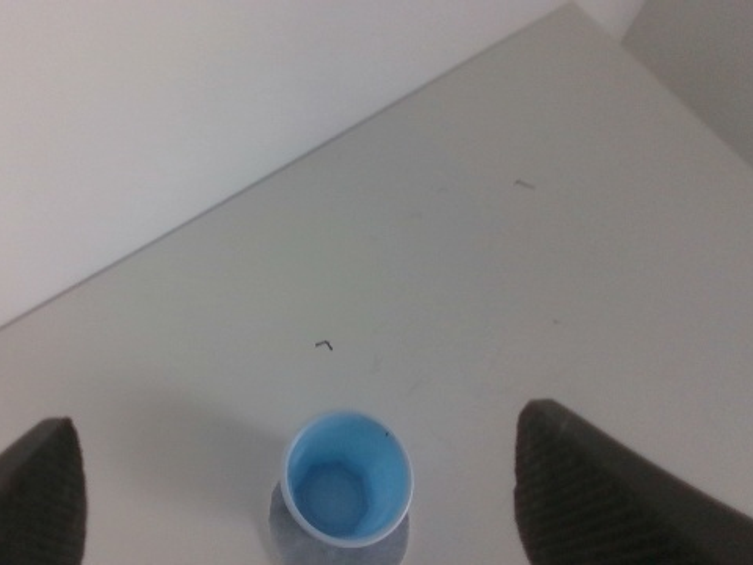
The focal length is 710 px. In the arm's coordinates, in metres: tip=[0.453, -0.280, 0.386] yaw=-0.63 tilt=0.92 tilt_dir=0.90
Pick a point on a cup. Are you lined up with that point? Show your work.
Cup: pixel (347, 481)
Going straight down, the gripper lands: below the picture
Gap right in the picture ≈ 0.047 m
Gap up in the picture ≈ 0.090 m
Picture right, in the arm's axes = (cos(yaw), sin(yaw)) = (cos(-0.63), sin(-0.63)) = (0.808, -0.589)
Picture up, in the arm's axes = (-sin(yaw), cos(yaw)) = (0.589, 0.808)
Move = gap right × picture right + gap up × picture up = 0.047 × (0.808, -0.589) + 0.090 × (0.589, 0.808) = (0.091, 0.045) m
New position = tip + move = (0.453, -0.280) + (0.091, 0.045) = (0.544, -0.235) m
Length of the move = √(0.091² + 0.045²) = 0.102 m
Lined up (within 0.02 m)? 0.102 ≥ 0.02, so no
